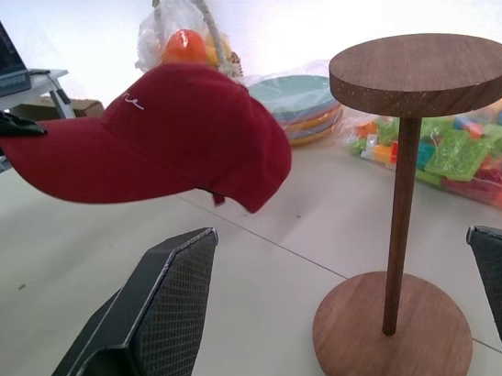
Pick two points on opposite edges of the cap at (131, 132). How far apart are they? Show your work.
True size: about 21.9 cm
Edge pixels: (45, 128), (287, 140)
Size in pixels = sqrt((287 - 45)^2 + (140 - 128)^2) = 242 px
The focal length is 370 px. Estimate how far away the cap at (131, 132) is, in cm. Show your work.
Distance from the camera = focal length * true size / size in pixels = 370 * 21.9 / 242 = 33.5 cm
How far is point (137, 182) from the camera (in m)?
0.318
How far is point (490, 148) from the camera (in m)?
0.450
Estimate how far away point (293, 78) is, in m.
0.682
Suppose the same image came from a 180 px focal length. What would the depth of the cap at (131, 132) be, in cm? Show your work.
Distance from the camera = focal length * true size / size in pixels = 180 * 21.9 / 242 = 16.3 cm
